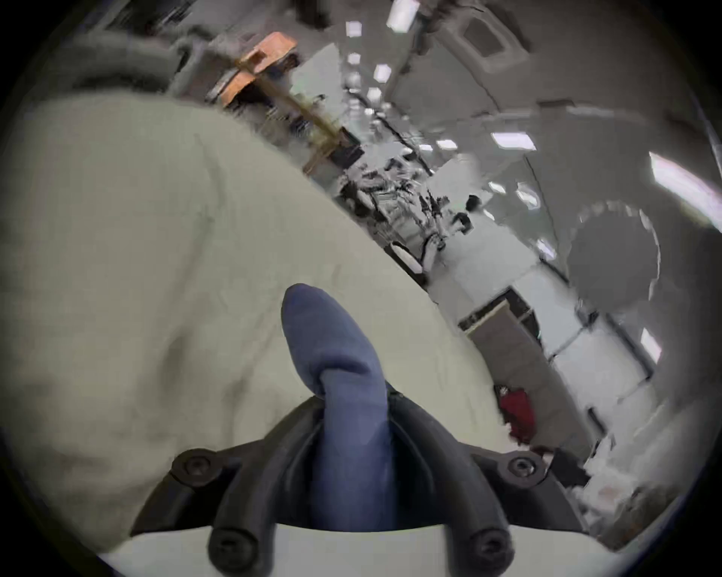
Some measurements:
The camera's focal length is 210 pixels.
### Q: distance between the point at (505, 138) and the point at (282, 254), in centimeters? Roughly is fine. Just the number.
506

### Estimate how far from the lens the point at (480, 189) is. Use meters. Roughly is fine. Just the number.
5.01

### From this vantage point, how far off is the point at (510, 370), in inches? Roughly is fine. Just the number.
38

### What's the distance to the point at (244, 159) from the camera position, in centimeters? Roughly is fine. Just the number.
48

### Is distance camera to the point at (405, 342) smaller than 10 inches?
no

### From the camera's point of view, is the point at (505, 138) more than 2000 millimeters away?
yes

